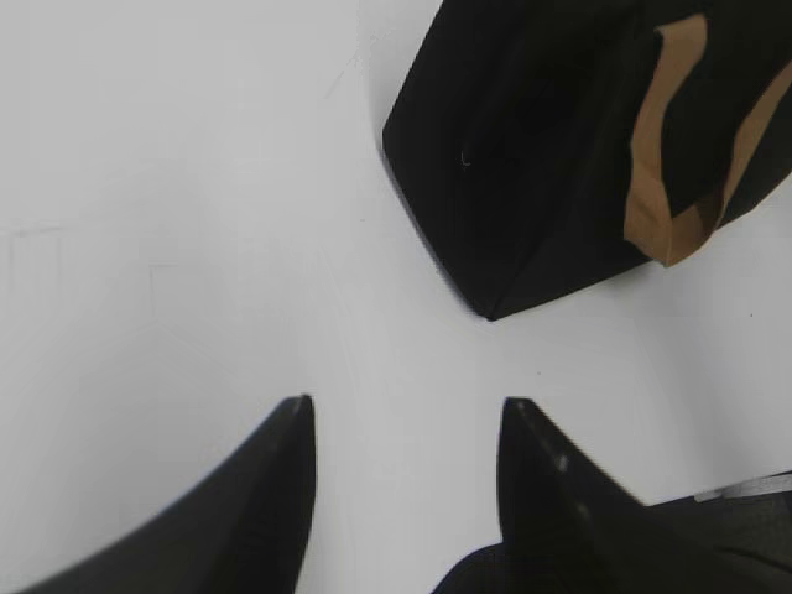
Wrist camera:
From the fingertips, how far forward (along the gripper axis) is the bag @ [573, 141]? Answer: I'd say 152 mm.
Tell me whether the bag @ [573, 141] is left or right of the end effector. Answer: I'm going with right.
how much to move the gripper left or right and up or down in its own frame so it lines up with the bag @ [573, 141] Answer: Move 68 mm right and 38 mm up.
